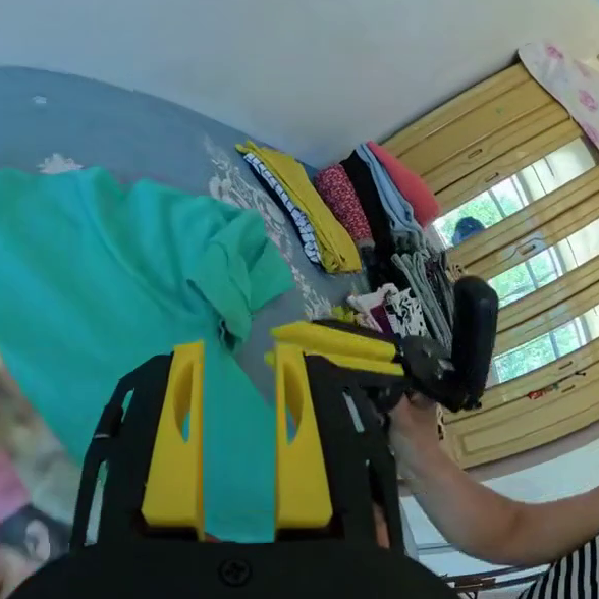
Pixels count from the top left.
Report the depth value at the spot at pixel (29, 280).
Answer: 16.6 centimetres
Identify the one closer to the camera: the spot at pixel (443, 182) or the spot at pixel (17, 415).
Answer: The spot at pixel (17, 415)
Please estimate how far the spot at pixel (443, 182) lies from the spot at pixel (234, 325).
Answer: 149.0 centimetres
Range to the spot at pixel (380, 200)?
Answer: 104.4 centimetres
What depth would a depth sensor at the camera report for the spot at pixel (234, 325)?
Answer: 31.8 centimetres
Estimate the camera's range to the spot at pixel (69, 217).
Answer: 21.7 centimetres
